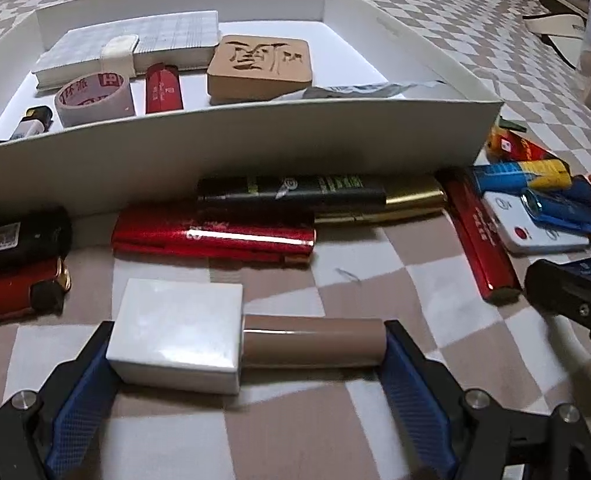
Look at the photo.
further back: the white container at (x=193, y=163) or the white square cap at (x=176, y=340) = white container
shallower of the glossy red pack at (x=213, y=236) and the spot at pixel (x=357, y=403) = spot at pixel (x=357, y=403)
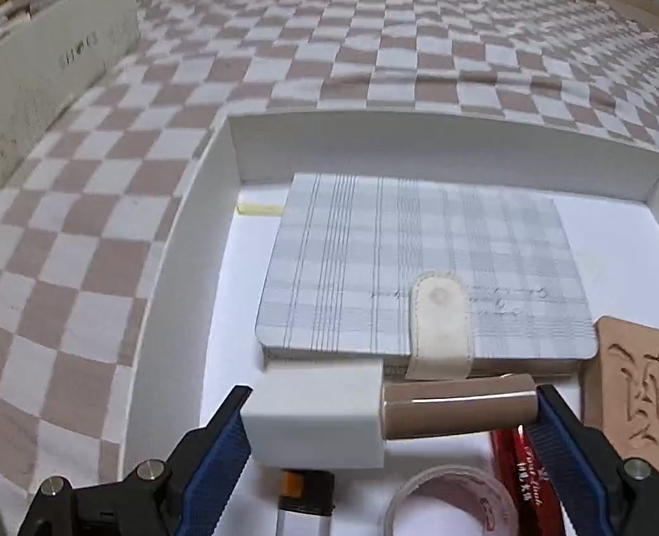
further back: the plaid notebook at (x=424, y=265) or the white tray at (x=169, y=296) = plaid notebook
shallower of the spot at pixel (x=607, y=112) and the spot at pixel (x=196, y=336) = spot at pixel (x=196, y=336)
